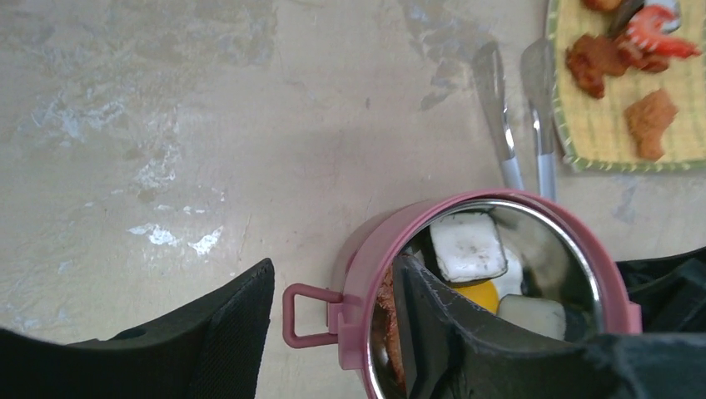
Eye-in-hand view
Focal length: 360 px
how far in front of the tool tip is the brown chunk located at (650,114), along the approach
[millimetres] ~223 millimeters
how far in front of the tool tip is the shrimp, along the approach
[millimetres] ~292 millimeters
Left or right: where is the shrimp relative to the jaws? right
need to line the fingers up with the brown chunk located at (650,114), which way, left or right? right
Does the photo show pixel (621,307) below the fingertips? yes
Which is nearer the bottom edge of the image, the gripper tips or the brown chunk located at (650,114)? the gripper tips
